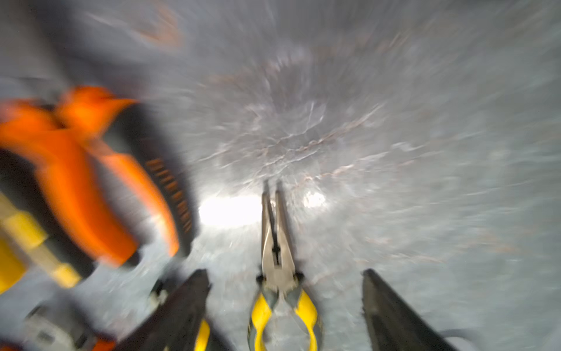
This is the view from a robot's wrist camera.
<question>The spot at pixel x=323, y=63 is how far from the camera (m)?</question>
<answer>About 0.094 meters</answer>
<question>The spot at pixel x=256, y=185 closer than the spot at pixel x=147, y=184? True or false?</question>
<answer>False</answer>
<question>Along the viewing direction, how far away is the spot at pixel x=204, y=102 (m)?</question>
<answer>About 0.098 meters</answer>
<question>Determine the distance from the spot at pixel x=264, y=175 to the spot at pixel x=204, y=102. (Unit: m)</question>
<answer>About 0.048 meters</answer>
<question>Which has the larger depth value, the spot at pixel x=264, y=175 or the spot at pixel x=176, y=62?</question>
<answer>The spot at pixel x=264, y=175</answer>
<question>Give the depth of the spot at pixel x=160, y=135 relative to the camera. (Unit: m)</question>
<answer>About 0.104 meters</answer>
